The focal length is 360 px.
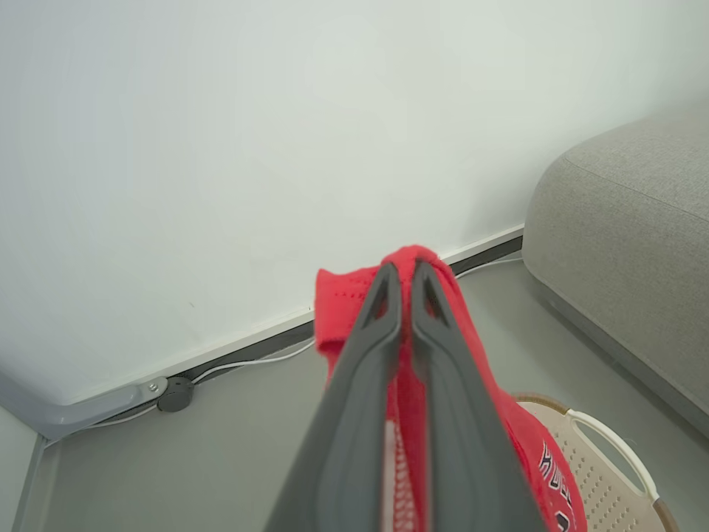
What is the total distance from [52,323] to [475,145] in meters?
0.686

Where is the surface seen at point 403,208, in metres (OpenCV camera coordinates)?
(0.086, -0.100, 0.618)

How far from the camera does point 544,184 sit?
51.5 centimetres

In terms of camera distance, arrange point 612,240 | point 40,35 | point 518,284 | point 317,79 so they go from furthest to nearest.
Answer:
point 518,284
point 317,79
point 612,240
point 40,35

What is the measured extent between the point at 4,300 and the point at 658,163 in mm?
828

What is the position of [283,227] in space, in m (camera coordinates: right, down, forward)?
(-0.107, -0.059, 0.562)

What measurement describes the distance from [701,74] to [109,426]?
1360mm

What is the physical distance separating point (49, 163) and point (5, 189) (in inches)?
2.16

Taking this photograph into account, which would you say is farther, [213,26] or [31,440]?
[31,440]

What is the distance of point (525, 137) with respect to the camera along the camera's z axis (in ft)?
2.043

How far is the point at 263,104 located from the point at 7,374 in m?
0.512

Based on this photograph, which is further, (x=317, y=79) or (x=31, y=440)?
(x=31, y=440)

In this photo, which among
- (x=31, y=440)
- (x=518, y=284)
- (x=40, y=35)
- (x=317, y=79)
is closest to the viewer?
(x=40, y=35)

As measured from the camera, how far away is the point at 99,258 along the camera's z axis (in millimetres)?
492

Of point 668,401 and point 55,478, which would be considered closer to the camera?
point 668,401

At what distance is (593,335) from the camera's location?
1.693 ft

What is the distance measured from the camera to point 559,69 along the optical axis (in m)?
0.569

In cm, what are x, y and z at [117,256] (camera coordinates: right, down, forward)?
(-31.1, -1.3, 49.8)

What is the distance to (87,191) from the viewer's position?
44.6 cm

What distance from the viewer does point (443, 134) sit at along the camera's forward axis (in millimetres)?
567

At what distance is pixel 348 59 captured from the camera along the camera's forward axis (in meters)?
0.462

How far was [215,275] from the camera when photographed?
0.565m

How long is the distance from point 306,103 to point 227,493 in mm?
532
